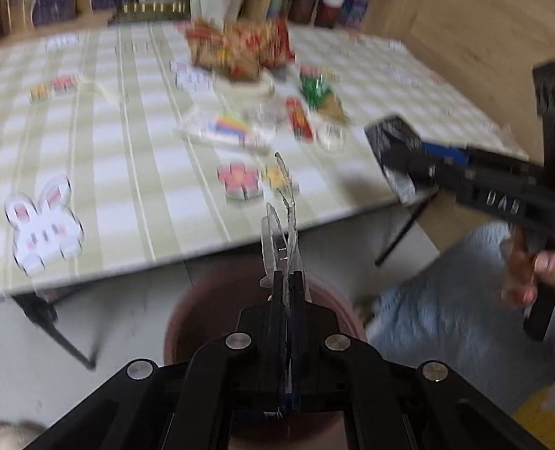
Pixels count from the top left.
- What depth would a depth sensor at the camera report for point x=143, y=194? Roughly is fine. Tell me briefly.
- Somewhere near 27cm.
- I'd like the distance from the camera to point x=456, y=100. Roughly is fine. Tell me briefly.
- Roughly 66cm.
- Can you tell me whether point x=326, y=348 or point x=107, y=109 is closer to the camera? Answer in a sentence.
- That would be point x=326, y=348.
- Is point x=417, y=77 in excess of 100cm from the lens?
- no
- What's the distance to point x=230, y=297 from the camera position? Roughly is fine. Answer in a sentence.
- It's about 47cm away.
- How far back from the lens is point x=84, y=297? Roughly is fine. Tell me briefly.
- 65cm.
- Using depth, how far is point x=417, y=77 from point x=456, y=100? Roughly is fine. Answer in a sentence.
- My estimate is 12cm.
